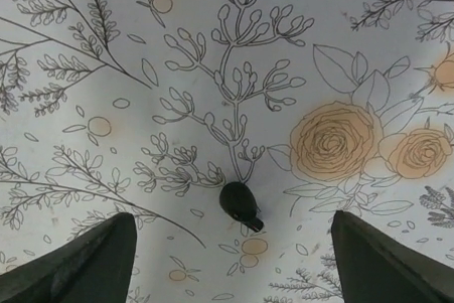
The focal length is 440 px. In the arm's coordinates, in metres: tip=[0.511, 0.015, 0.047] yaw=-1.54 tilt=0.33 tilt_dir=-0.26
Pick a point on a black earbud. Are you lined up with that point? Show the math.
Black earbud: at (240, 203)
Spot straight below the gripper: (224, 155)
Error right in the picture ≈ 0.006 m
Error up in the picture ≈ -0.020 m
Picture right, in the arm's axes = (cos(yaw), sin(yaw)) = (cos(-1.54), sin(-1.54)) = (0.031, -1.000)
Picture up, in the arm's axes = (-sin(yaw), cos(yaw)) = (1.000, 0.031)
Move = error right × picture right + error up × picture up = 0.006 × (0.031, -1.000) + (-0.020) × (1.000, 0.031) = (-0.020, -0.007) m
Goal = tip + move = (0.511, 0.015) + (-0.020, -0.007) = (0.491, 0.008) m
Length of the move = √((-0.020)² + (-0.007)²) = 0.021 m
Lined up (within 0.02 m)? 0.021 ≥ 0.02, so no
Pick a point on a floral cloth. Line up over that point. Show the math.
Floral cloth: at (6, 69)
Spot straight below the gripper: (224, 155)
Error right in the picture ≈ -0.078 m
Error up in the picture ≈ 0.041 m
Picture right, in the arm's axes = (cos(yaw), sin(yaw)) = (cos(-1.54), sin(-1.54)) = (0.031, -1.000)
Picture up, in the arm's axes = (-sin(yaw), cos(yaw)) = (1.000, 0.031)
Move = error right × picture right + error up × picture up = -0.078 × (0.031, -1.000) + 0.041 × (1.000, 0.031) = (0.039, 0.079) m
Goal = tip + move = (0.511, 0.015) + (0.039, 0.079) = (0.550, 0.094) m
Length of the move = √(0.039² + 0.079²) = 0.088 m
Lined up before the move (within 0.02 m)? 0.088 ≥ 0.02, so no
